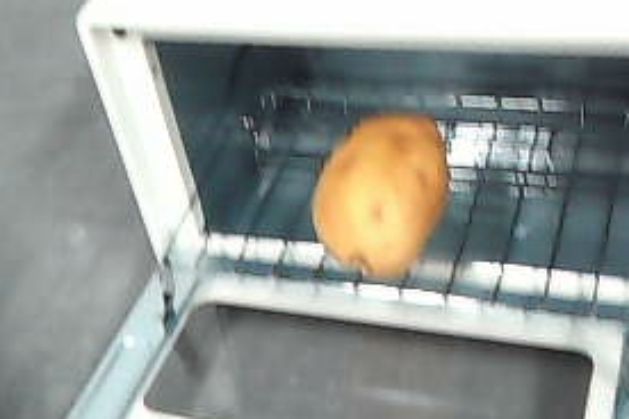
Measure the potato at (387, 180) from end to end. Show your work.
Real size: about 8.6 cm
Edges: (346, 262), (420, 115)
Apparent size = sqrt((420 - 346)^2 + (262 - 115)^2) = 165 px
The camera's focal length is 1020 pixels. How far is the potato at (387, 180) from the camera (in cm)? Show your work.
Depth = focal length * real size / apparent size = 1020 * 8.6 / 165 = 53.2 cm
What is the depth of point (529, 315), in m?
0.543
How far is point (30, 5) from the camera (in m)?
0.946
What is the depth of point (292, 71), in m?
0.681
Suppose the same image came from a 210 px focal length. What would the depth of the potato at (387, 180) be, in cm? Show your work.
Depth = focal length * real size / apparent size = 210 * 8.6 / 165 = 10.9 cm
